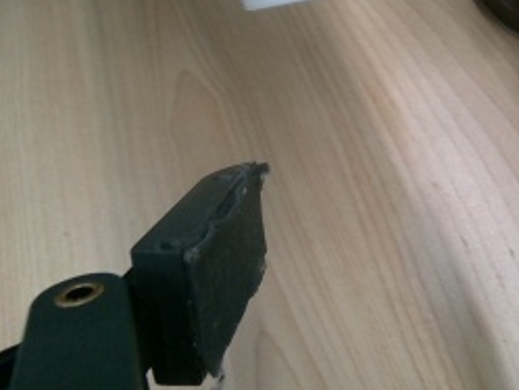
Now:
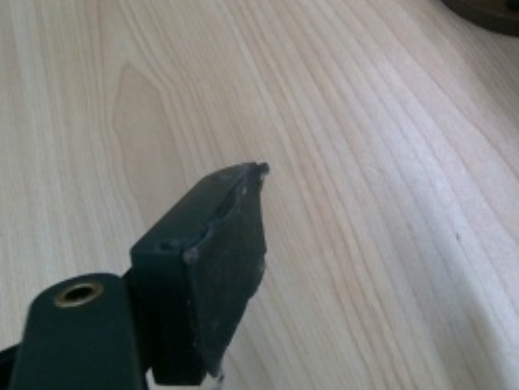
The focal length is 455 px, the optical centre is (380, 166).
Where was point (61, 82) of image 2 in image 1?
[121, 87]
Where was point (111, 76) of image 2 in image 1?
[168, 82]
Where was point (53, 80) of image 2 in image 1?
[113, 85]
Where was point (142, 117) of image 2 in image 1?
[199, 124]
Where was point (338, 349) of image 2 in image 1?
[394, 360]
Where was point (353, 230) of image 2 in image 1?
[407, 242]
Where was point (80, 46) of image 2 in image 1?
[138, 53]
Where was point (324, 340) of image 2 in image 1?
[379, 352]
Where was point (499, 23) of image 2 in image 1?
out of view
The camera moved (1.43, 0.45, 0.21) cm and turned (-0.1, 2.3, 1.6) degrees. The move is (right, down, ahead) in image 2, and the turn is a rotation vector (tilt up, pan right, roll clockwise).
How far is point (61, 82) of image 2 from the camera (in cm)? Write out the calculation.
Same point in image 1: (121, 87)
Lens distortion: small
Corrected for the turn = (121, 87) rotated by (0.1, -2.3, -1.6) degrees = (94, 92)
Parallax in x = 94 − 61 = 33 px
Pixels from centre = 94 − 380 = -286 px
Depth = (focal length × move right − pixels from centre × move ahead) ÷ parallax = (455 × 1.43 − (-286) × 0.21) ÷ 33 = (650.65 − (-60.06)) ÷ 33 = 710.71 ÷ 33 = 21.5 cm
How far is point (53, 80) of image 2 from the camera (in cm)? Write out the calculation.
Same point in image 1: (113, 85)
Lens distortion: small
Corrected for the turn = (113, 85) rotated by (0.1, -2.3, -1.6) degrees = (86, 90)
Parallax in x = 86 − 53 = 33 px
Pixels from centre = 86 − 380 = -294 px
Depth = (focal length × move right − pixels from centre × move ahead) ÷ parallax = (455 × 1.43 − (-294) × 0.21) ÷ 33 = (650.65 − (-61.74)) ÷ 33 = 712.39 ÷ 33 = 21.6 cm
